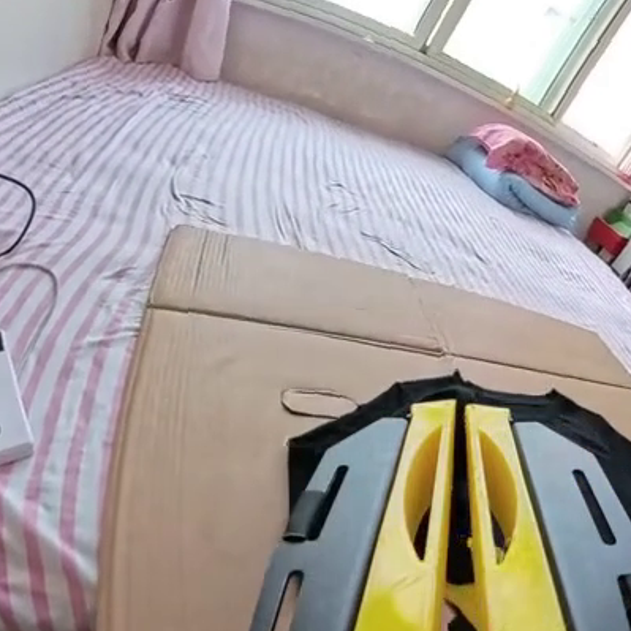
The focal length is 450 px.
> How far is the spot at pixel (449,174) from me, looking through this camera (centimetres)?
240.2 cm
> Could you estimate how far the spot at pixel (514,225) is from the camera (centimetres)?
208.5 cm
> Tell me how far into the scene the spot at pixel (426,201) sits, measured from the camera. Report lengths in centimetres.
184.4 cm
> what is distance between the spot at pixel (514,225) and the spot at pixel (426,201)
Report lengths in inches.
22.6 in
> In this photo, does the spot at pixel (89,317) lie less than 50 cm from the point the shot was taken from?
no
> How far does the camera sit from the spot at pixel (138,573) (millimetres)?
402 mm
